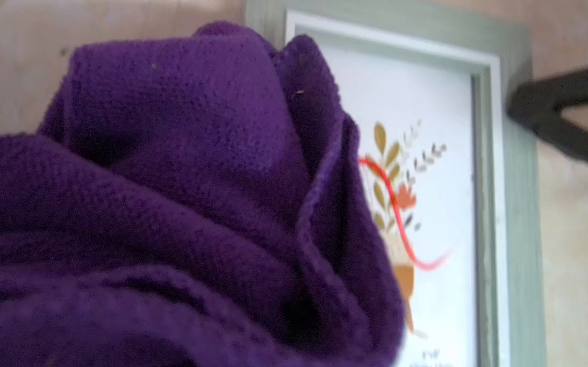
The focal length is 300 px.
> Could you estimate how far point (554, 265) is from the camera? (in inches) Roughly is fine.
roughly 7 inches
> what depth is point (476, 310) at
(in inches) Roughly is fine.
roughly 6 inches
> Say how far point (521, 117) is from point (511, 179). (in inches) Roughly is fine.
roughly 1 inch
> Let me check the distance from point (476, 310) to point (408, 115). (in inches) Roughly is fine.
roughly 4 inches
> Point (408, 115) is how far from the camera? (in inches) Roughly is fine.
roughly 6 inches
